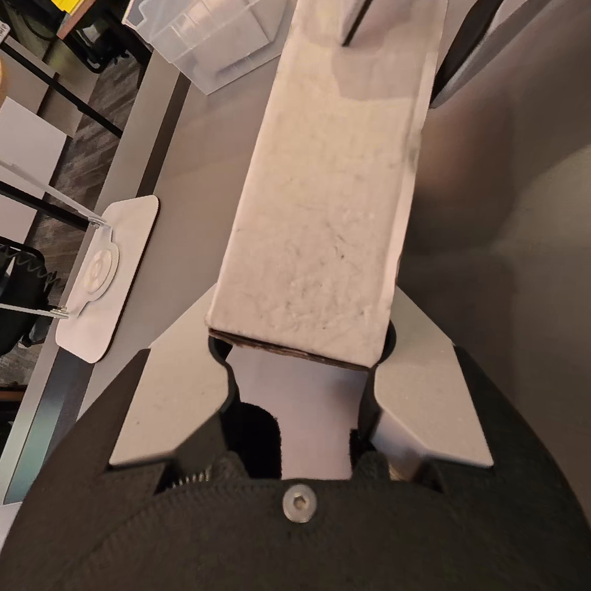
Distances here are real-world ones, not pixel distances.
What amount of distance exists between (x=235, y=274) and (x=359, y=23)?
0.291 feet

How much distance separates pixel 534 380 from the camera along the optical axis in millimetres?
124

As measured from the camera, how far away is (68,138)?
3921 millimetres

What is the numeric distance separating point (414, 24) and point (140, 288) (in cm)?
33.8

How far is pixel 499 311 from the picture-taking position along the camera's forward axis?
0.140m

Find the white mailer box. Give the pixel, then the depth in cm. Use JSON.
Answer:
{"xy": [315, 205], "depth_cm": 8.6}

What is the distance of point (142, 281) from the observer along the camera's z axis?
0.342 m

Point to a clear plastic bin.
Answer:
(207, 28)

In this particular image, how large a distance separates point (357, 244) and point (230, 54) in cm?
36.9

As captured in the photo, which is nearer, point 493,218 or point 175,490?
point 175,490

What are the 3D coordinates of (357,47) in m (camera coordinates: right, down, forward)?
(0.021, -0.082, 0.097)

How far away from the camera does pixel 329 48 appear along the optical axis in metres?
0.097

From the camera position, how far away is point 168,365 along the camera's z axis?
0.083 meters

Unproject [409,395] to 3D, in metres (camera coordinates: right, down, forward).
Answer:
(0.030, 0.026, 0.071)

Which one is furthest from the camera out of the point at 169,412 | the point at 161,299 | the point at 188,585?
the point at 161,299

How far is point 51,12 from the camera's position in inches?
78.45

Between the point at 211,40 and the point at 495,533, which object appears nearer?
the point at 495,533

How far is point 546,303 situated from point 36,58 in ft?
23.815

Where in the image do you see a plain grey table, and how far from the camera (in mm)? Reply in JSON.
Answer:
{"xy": [547, 263], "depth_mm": 136}

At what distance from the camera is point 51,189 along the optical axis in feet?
1.142
